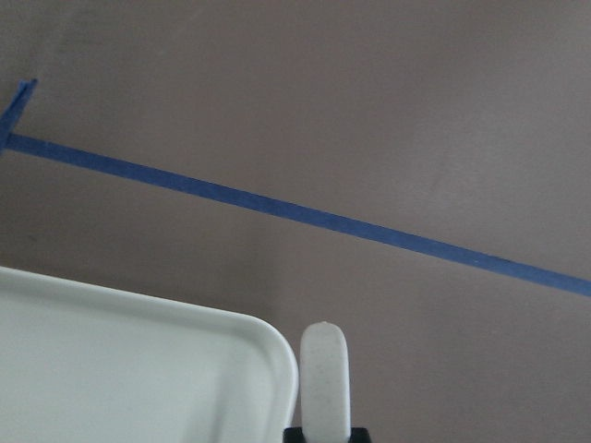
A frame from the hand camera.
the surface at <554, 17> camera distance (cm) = 32.7
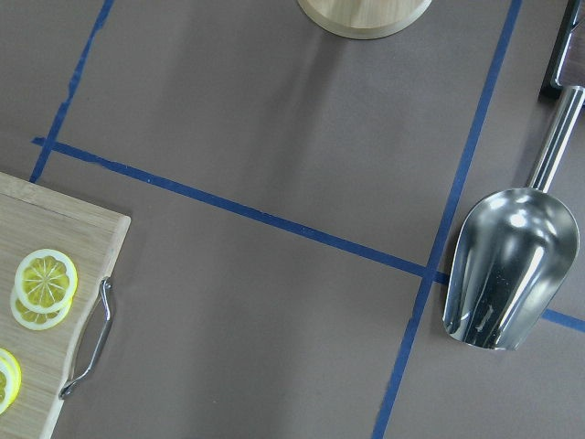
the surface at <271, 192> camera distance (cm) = 41.4
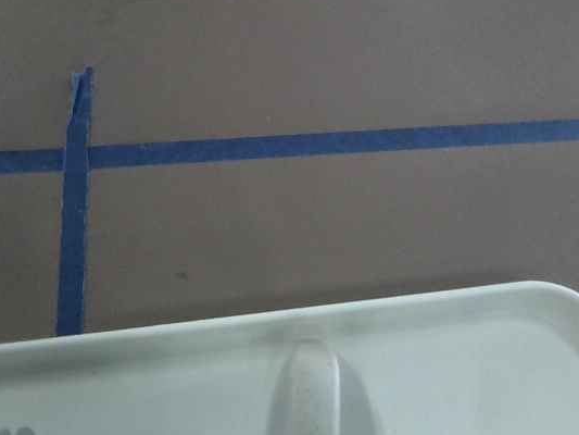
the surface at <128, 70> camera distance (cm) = 21.7
